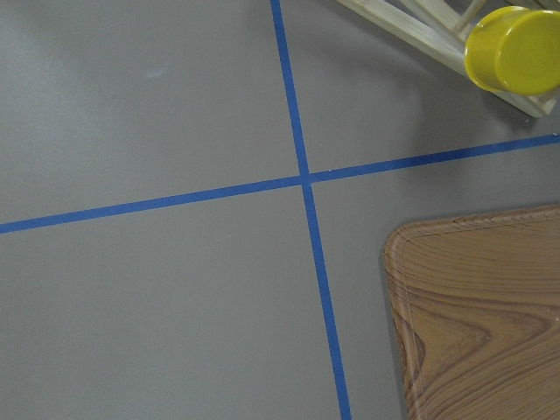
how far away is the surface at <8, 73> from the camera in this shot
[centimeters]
44.6cm
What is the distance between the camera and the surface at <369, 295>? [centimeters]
40.8cm
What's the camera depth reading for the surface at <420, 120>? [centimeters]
42.7cm
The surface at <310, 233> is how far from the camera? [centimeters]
41.7cm
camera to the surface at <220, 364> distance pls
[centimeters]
40.5cm
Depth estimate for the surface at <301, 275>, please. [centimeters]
41.3cm
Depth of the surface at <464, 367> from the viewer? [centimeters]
38.2cm
